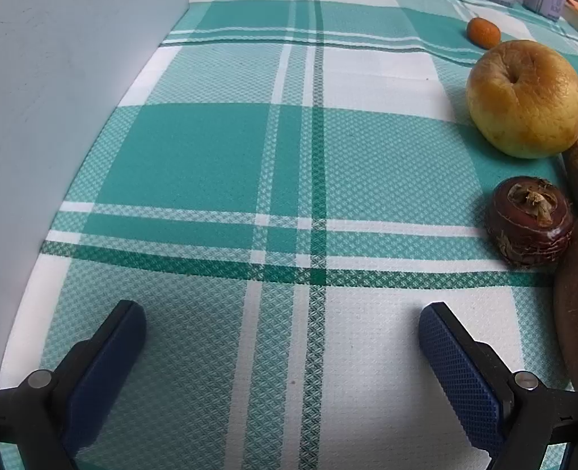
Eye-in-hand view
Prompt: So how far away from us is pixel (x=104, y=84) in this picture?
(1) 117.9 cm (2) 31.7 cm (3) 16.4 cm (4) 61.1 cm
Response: 3

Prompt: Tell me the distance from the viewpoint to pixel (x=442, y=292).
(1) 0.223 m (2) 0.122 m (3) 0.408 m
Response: 2

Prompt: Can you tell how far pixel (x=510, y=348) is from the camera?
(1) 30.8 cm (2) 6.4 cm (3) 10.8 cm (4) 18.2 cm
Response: 3

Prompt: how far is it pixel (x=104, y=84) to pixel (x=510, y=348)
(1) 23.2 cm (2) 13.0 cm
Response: 1

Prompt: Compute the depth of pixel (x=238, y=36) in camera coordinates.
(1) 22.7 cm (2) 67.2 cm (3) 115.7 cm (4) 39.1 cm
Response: 1

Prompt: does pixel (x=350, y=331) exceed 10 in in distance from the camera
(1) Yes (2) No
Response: 2

